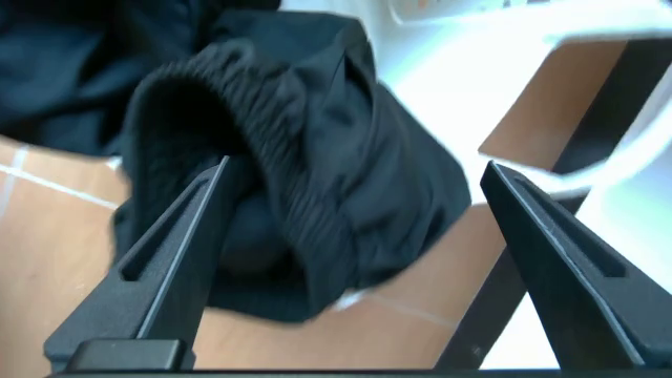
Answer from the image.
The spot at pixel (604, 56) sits 26.1 inches from the camera.
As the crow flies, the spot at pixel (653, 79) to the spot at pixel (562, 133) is 6.3 inches.
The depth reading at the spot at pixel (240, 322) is 25.0 inches.
